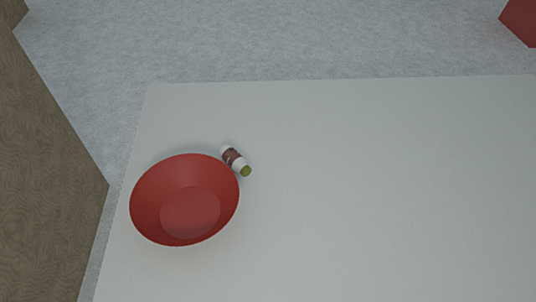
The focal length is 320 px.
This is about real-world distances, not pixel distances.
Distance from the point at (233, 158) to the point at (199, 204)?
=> Approximately 14.3 centimeters
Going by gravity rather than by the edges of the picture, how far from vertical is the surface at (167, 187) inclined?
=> Approximately 36 deg
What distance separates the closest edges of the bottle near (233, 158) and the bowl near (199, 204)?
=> Approximately 4.7 centimeters
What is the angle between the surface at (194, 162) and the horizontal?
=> Approximately 58 deg
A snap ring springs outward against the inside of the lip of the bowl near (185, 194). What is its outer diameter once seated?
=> Approximately 23.8 centimeters
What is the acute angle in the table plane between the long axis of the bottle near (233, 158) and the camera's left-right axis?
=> Approximately 49 deg
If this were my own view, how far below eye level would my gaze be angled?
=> Approximately 50 deg
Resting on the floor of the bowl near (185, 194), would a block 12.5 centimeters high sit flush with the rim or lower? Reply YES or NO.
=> NO
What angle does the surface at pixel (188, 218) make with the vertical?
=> Approximately 90 deg
